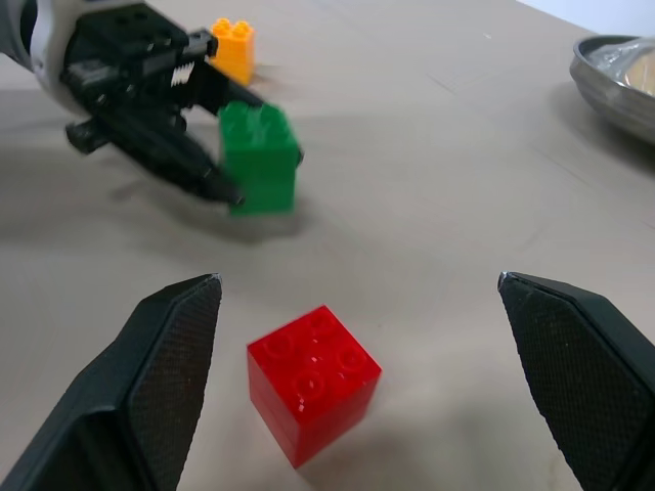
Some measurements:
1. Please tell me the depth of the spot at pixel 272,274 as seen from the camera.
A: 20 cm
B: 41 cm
A
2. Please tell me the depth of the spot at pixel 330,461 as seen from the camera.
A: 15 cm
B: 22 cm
A
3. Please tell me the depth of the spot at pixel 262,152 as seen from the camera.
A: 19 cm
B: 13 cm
A
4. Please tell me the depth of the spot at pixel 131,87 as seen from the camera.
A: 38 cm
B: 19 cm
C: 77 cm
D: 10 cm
B
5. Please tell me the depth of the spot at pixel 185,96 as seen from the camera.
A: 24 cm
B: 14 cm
A
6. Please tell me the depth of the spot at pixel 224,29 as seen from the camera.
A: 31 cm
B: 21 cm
A
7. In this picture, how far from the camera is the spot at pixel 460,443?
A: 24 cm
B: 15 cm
B
